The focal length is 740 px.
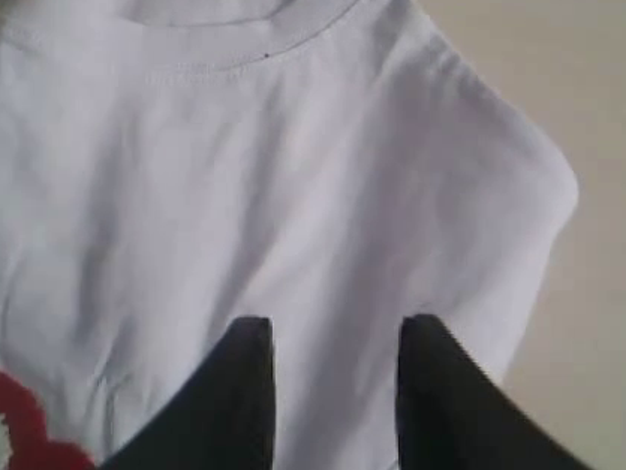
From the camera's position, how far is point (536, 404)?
0.823 ft

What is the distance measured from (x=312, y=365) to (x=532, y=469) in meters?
0.18

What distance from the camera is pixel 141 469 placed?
77 mm

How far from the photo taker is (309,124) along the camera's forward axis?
274 millimetres

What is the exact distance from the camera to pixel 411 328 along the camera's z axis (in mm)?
111

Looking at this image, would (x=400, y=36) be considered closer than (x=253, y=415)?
No

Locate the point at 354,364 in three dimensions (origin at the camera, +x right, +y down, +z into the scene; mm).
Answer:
(14, 44, 258)

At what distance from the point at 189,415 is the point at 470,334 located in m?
0.18

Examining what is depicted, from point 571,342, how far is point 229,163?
135mm

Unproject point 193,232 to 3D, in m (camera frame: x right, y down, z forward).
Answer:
(-0.043, -0.001, 0.271)

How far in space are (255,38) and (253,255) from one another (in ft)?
0.28

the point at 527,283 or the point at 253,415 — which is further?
the point at 527,283

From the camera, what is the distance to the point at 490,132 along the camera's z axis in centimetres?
26.7

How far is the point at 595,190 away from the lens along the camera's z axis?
0.26 meters

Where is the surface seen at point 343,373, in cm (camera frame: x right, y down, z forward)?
(1.1, 4.7, 25.8)

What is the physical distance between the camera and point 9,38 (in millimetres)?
279

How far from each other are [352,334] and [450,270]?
0.04m

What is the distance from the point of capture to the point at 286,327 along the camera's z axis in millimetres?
262

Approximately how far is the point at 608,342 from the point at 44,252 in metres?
0.20

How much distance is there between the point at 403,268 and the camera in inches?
10.30

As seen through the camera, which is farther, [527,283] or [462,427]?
[527,283]
